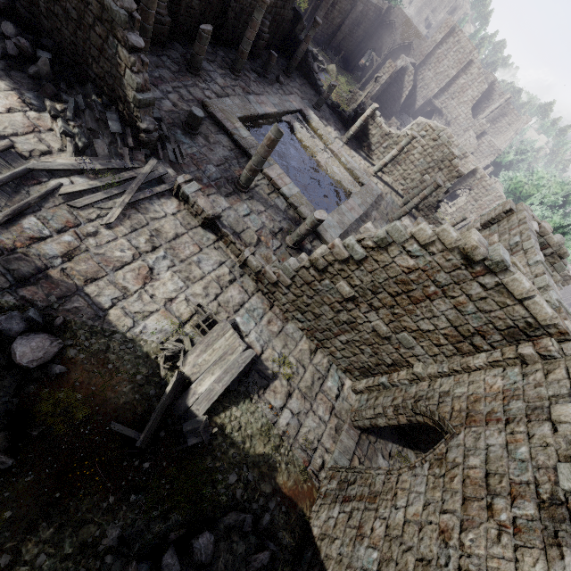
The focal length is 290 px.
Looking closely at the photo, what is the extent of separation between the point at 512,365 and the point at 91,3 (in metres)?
15.5

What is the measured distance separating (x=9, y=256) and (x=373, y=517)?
1086 centimetres

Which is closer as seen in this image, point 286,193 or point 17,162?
point 17,162

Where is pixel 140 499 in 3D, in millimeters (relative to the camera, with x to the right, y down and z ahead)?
(-3188, 4698, 6277)

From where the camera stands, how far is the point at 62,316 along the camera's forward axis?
700cm

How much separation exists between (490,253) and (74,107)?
1317 centimetres

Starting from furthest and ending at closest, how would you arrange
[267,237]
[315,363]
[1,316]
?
[267,237] → [315,363] → [1,316]

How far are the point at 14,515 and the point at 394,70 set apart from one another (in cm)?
4821

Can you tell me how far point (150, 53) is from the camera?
45.7 feet

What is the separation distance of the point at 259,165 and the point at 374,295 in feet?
23.8

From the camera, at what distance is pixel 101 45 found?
9008 millimetres

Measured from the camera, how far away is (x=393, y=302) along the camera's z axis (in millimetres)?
8578

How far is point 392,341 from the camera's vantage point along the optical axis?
9352 millimetres

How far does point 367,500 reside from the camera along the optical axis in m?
7.27

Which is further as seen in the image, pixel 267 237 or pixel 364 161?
pixel 364 161

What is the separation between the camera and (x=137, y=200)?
31.9 ft

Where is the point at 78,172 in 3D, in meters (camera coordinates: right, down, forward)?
(-6.56, -3.57, 9.03)

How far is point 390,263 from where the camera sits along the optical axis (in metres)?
7.97

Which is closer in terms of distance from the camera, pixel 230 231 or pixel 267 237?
pixel 230 231

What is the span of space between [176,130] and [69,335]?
31.7 feet

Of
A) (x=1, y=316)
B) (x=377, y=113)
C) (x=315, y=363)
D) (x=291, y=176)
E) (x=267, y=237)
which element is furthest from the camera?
(x=377, y=113)

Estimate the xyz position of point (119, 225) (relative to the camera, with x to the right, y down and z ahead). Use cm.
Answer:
(-526, -190, 902)

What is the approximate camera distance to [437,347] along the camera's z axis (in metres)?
8.55
